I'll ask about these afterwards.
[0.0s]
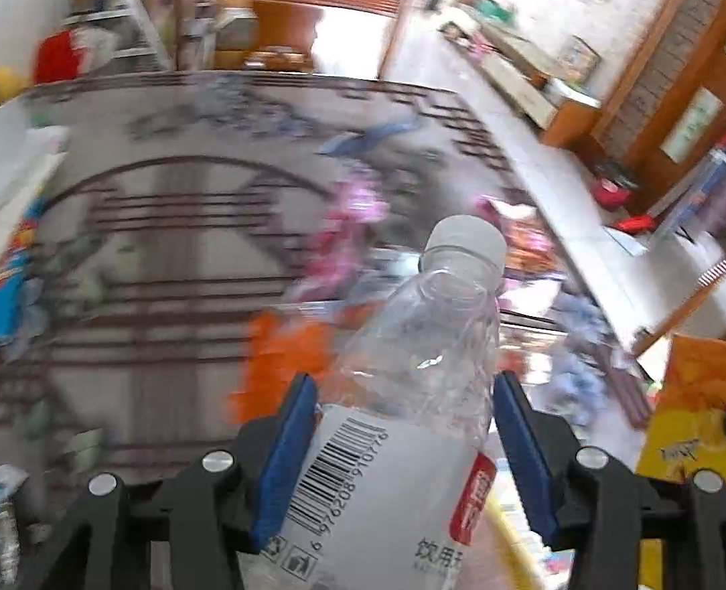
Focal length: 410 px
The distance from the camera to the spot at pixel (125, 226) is 34.7 centimetres.
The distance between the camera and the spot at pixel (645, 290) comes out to 171.6 centimetres.
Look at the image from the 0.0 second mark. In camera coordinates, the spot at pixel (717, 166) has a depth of 139.6 centimetres.
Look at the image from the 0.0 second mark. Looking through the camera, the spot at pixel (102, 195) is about 36.2 centimetres away.
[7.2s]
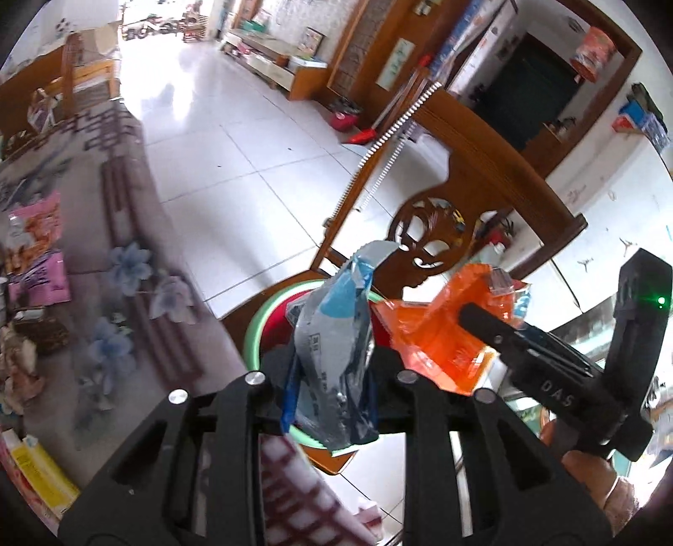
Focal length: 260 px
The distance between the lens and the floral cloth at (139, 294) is 20.5 centimetres.
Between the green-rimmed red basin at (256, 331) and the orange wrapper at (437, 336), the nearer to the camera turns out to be the orange wrapper.
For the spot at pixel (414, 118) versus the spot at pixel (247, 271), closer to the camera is the spot at pixel (414, 118).
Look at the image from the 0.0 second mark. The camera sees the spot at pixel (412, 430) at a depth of 9.7 centimetres.
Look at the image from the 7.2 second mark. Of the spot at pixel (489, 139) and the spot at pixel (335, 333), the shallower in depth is the spot at pixel (335, 333).
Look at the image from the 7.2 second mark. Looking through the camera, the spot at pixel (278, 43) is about 203.8 centimetres away.
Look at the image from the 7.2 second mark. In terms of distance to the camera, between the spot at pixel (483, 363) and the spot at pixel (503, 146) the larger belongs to the spot at pixel (503, 146).
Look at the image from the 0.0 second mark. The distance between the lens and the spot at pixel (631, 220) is 183.7 centimetres.
